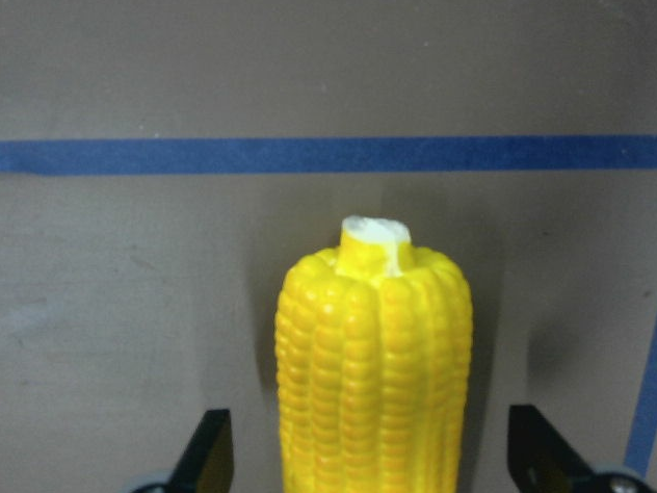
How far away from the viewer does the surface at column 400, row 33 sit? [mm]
129 mm.
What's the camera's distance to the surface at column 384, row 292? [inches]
4.3 in.
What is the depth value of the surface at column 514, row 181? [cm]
14.2 cm.
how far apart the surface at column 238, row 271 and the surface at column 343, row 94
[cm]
6.1 cm.
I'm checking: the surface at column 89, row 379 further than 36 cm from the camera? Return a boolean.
False
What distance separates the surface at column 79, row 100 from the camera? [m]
0.131 m.
